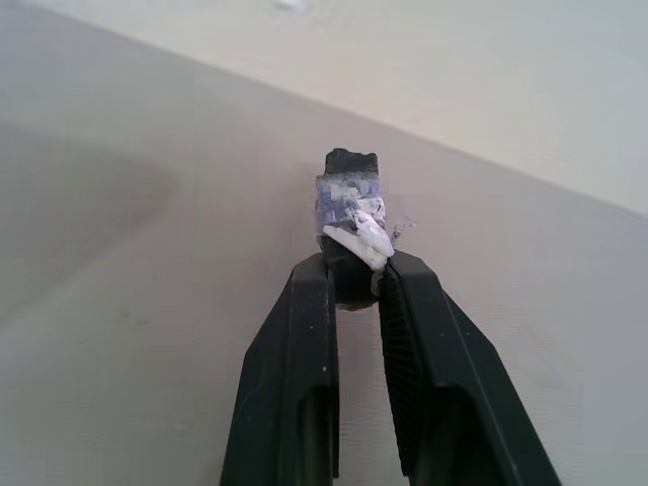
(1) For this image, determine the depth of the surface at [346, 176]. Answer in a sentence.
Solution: From the viewpoint of this photo, the surface at [346, 176] is 10.5 cm away.
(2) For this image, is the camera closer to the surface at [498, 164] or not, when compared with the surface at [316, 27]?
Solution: Yes
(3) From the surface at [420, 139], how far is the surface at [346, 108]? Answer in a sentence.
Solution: The distance of the surface at [420, 139] from the surface at [346, 108] is about 3.6 cm.
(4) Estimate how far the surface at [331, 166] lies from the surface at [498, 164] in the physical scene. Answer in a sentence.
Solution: Between the surface at [498, 164] and the surface at [331, 166], the distance is 9.1 cm.
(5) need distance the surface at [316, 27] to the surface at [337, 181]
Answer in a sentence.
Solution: The straight-line distance between the surface at [316, 27] and the surface at [337, 181] is 15.6 cm.
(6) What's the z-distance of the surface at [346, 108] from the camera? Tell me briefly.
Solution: The surface at [346, 108] sits 18.1 cm from the camera.
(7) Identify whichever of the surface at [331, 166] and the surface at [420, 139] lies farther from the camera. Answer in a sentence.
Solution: Measured from the camera, the farther of the surface at [331, 166] and the surface at [420, 139] is the surface at [420, 139].
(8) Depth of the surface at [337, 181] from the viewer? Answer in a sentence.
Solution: From the viewpoint of this photo, the surface at [337, 181] is 10.4 cm away.
